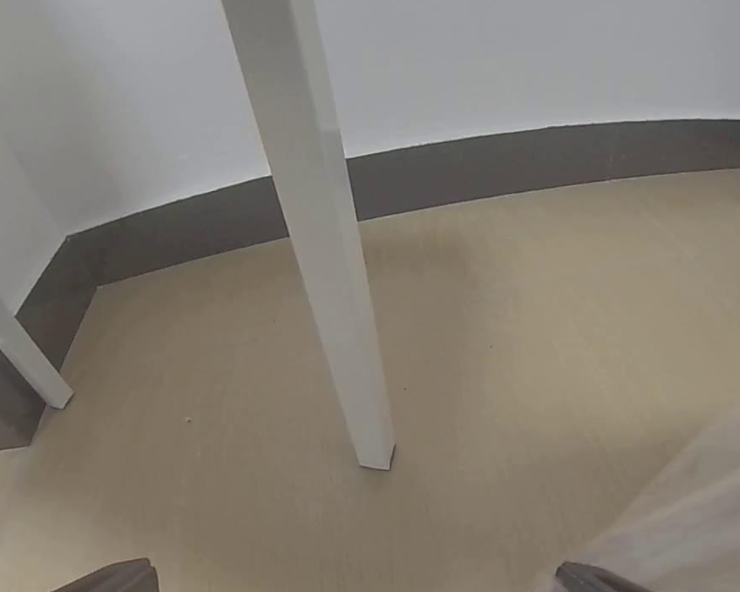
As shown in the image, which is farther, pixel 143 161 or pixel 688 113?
pixel 688 113

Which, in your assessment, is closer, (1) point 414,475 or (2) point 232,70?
(1) point 414,475

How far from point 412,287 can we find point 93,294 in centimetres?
47.2

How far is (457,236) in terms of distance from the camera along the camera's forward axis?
0.564m

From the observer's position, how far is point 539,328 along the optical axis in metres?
0.420

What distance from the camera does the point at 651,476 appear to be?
286 millimetres

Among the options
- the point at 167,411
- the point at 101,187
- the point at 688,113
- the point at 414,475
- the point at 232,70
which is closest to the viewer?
the point at 414,475

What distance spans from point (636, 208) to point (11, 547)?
848mm

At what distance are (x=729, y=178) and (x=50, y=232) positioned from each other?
1062mm

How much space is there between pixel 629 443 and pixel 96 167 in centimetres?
66.7

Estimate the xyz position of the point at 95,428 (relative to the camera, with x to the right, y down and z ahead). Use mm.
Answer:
(-288, 132, 393)

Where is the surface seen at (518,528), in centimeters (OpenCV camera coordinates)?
(10.8, 16.3, 27.4)

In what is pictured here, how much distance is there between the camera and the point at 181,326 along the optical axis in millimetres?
502

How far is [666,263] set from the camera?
1.552 feet

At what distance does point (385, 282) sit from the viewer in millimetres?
509

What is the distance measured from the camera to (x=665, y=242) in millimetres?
504

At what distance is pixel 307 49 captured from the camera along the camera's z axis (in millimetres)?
146

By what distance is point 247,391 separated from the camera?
0.407m

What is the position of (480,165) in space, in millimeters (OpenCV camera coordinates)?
(153, -184, 596)

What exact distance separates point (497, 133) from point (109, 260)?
1.891ft

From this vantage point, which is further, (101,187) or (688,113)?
(688,113)

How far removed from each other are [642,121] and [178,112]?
0.641m

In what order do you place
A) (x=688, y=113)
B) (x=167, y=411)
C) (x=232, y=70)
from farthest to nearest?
(x=688, y=113) > (x=232, y=70) > (x=167, y=411)
